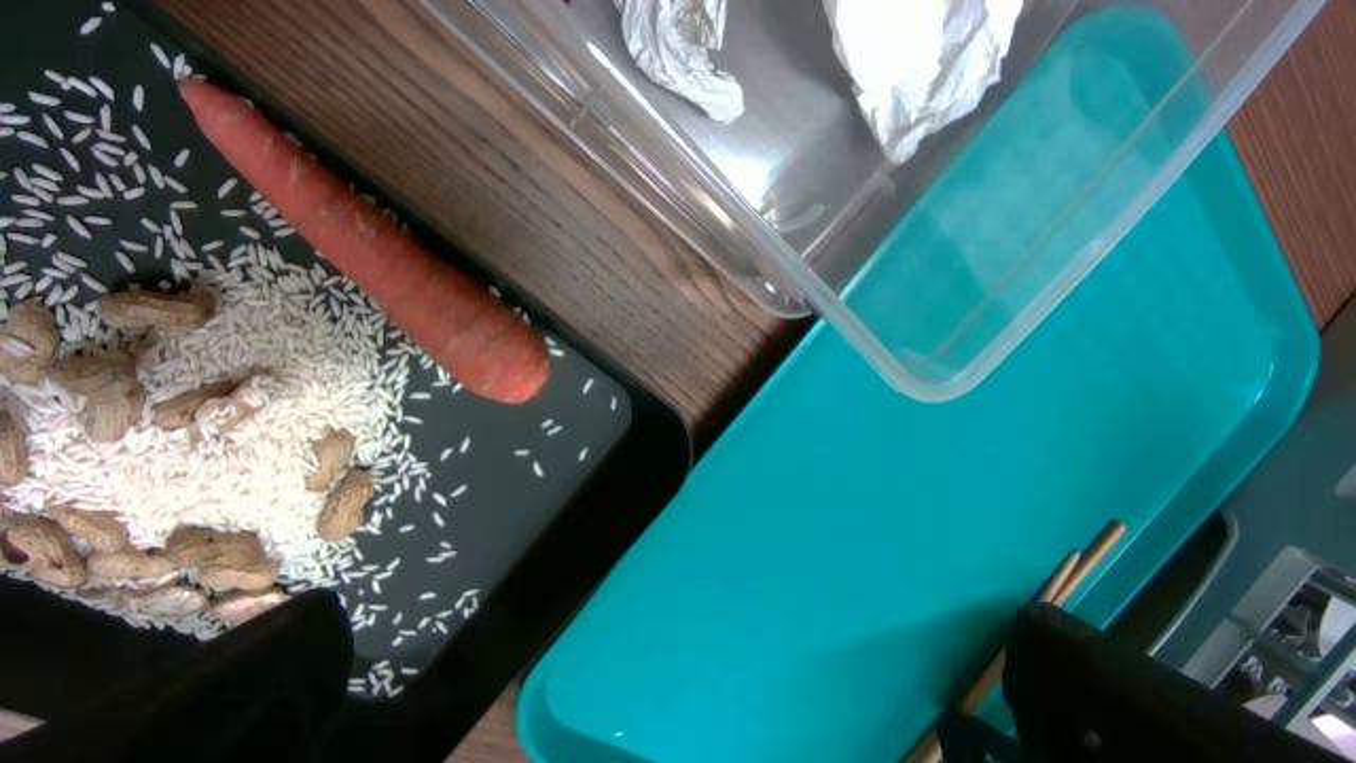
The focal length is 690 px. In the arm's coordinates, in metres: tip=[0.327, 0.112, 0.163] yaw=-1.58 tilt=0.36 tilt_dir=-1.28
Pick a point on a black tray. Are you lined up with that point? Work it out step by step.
Black tray: at (81, 649)
Spot straight below the gripper: (527, 344)
Gap right in the picture ≈ -0.150 m
Gap up in the picture ≈ -0.097 m
Picture right, in the arm's axes = (cos(yaw), sin(yaw)) = (cos(-1.58), sin(-1.58)) = (-0.009, -1.000)
Picture up, in the arm's axes = (-sin(yaw), cos(yaw)) = (1.000, -0.009)
Move = gap right * picture right + gap up * picture up = -0.150 * (-0.009, -1.000) + (-0.097) * (1.000, -0.009) = (-0.096, 0.151) m
Target = tip + move = (0.327, 0.112) + (-0.096, 0.151) = (0.231, 0.263) m
Distance to move = sqrt((-0.096)^2 + 0.151^2) = 0.179 m
Lined up (within 0.02 m)? 0.179 >= 0.02, so no
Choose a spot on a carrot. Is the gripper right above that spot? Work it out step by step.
Carrot: at (439, 306)
Spot straight below the gripper: (527, 344)
Gap right in the picture ≈ -0.025 m
Gap up in the picture ≈ 0.014 m
Picture right, in the arm's axes = (cos(yaw), sin(yaw)) = (cos(-1.58), sin(-1.58)) = (-0.009, -1.000)
Picture up, in the arm's axes = (-sin(yaw), cos(yaw)) = (1.000, -0.009)
Move = gap right * picture right + gap up * picture up = -0.025 * (-0.009, -1.000) + 0.014 * (1.000, -0.009) = (0.014, 0.025) m
Target = tip + move = (0.327, 0.112) + (0.014, 0.025) = (0.341, 0.137) m
Distance to move = sqrt(0.014^2 + 0.025^2) = 0.029 m
Lined up (within 0.02 m)? 0.029 >= 0.02, so no
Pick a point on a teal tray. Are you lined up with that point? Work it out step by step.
Teal tray: at (778, 636)
Spot straight below the gripper: (527, 344)
Gap right in the picture ≈ 0.115 m
Gap up in the picture ≈ -0.170 m
Picture right, in the arm's axes = (cos(yaw), sin(yaw)) = (cos(-1.58), sin(-1.58)) = (-0.009, -1.000)
Picture up, in the arm's axes = (-sin(yaw), cos(yaw)) = (1.000, -0.009)
Move = gap right * picture right + gap up * picture up = 0.115 * (-0.009, -1.000) + (-0.170) * (1.000, -0.009) = (-0.171, -0.113) m
Target = tip + move = (0.327, 0.112) + (-0.171, -0.113) = (0.156, -0.001) m
Distance to move = sqrt((-0.171)^2 + (-0.113)^2) = 0.205 m
Lined up (within 0.02 m)? 0.205 >= 0.02, so no
